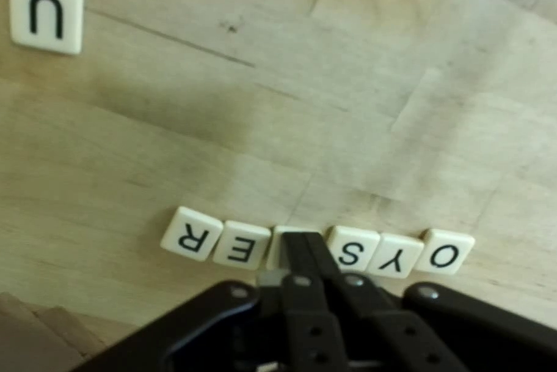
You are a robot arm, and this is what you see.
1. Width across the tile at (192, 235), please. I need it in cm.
1.9 cm
